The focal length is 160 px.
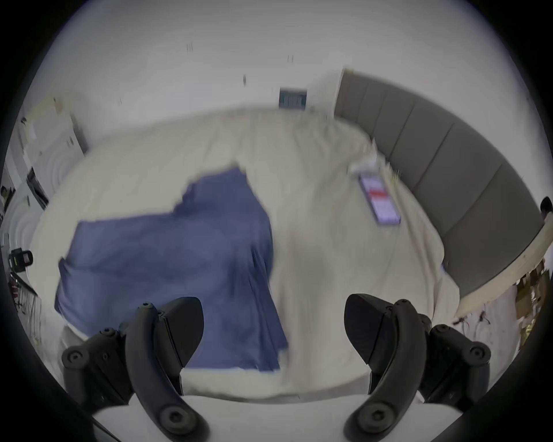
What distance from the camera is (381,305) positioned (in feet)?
0.223

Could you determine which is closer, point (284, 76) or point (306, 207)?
point (306, 207)

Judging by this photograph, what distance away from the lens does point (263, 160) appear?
0.461m

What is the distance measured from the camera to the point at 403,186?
0.386m

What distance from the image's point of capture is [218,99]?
81.9 cm

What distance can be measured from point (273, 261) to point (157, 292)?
0.709 feet

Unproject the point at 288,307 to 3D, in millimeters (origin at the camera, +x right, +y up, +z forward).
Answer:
(19, -138, 240)

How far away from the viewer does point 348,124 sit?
664 mm

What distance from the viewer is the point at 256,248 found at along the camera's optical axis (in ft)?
0.941

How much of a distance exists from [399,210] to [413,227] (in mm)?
64

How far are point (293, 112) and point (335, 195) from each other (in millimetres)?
701

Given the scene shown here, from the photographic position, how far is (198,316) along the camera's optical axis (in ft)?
0.293

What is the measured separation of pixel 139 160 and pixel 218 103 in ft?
2.158

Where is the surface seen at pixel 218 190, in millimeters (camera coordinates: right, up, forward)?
(-137, 73, 368)

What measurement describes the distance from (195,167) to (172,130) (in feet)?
1.564

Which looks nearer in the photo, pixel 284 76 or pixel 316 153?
pixel 316 153

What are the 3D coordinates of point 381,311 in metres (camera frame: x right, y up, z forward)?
(0.052, -0.044, 0.062)

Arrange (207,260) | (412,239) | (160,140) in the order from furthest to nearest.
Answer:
1. (160,140)
2. (412,239)
3. (207,260)

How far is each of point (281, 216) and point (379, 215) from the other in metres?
0.243

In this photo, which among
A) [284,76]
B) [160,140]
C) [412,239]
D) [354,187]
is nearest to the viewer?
[412,239]

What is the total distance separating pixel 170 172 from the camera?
0.420 metres

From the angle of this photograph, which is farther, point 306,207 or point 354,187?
point 354,187

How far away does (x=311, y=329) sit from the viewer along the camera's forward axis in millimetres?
219
